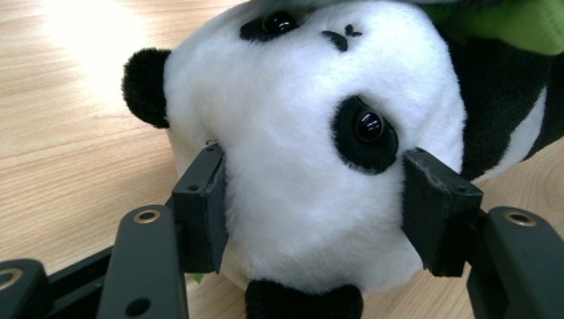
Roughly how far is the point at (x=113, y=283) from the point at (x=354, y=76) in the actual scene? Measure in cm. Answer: 8.1 centimetres
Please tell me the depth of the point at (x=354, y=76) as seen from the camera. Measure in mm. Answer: 90 millimetres
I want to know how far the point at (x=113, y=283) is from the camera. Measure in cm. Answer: 4.9 centimetres
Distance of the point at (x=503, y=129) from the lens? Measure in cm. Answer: 10.5 centimetres
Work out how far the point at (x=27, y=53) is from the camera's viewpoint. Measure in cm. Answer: 19.5 centimetres
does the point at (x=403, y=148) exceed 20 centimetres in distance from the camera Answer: No
